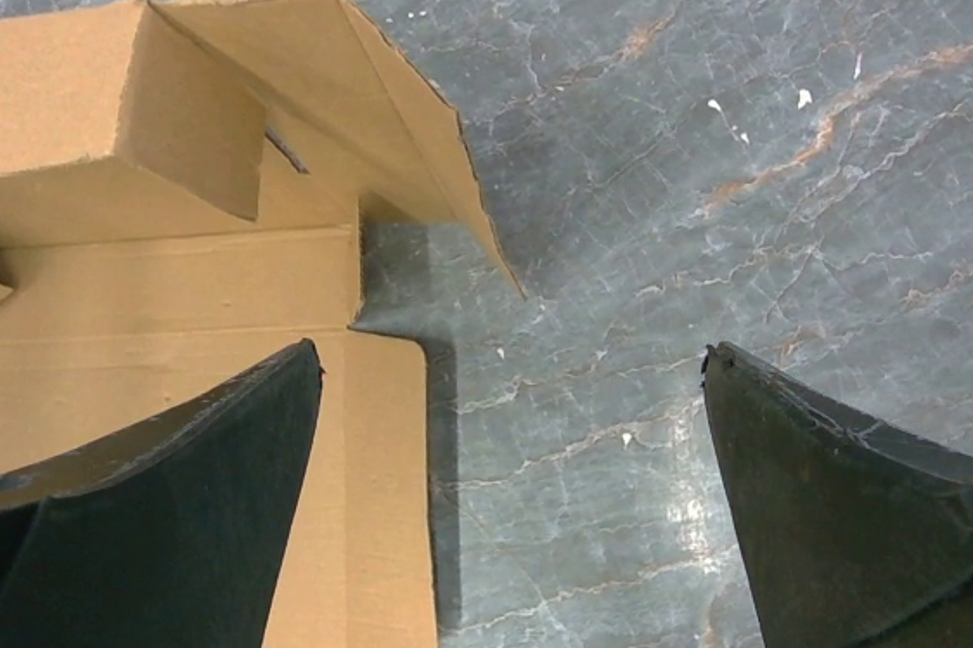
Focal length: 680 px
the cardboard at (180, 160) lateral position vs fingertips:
left: 110 mm
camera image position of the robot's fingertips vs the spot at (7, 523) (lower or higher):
higher
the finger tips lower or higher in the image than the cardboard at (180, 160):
lower
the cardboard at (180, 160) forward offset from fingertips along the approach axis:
92 mm
